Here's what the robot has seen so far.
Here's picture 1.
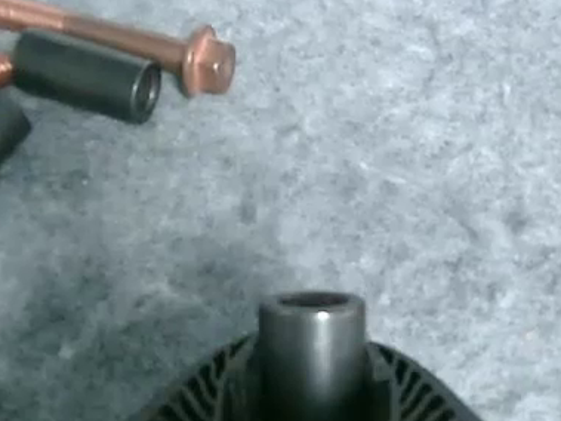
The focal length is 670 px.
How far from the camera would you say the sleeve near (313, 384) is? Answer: Approx. 11.2 cm
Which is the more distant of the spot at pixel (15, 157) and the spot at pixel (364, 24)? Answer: The spot at pixel (364, 24)
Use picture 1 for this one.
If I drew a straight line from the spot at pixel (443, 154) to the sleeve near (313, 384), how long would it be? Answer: Approx. 9.7 cm
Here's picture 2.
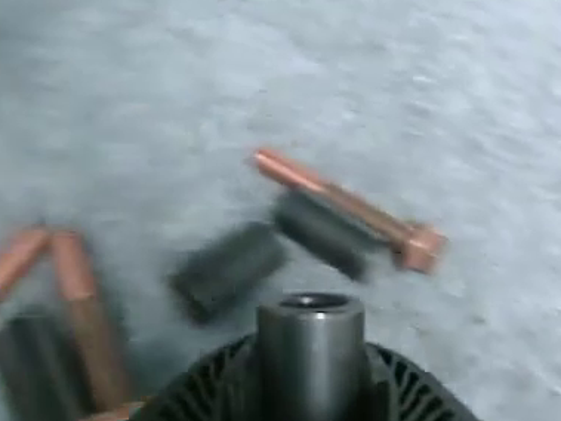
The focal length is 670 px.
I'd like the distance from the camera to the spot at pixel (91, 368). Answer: Approx. 18.4 cm
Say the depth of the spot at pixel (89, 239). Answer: Approx. 21.5 cm
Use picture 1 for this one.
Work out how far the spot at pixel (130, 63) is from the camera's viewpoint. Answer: Approx. 18.0 cm
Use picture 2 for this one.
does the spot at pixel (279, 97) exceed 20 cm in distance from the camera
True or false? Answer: True
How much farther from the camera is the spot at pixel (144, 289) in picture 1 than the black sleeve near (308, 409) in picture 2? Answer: 5.3 cm
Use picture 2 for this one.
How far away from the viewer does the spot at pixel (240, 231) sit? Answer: Approx. 21.2 cm
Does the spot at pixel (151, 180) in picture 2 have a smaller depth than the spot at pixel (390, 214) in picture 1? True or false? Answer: False
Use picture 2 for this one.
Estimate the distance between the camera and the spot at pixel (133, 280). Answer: Approx. 20.8 cm
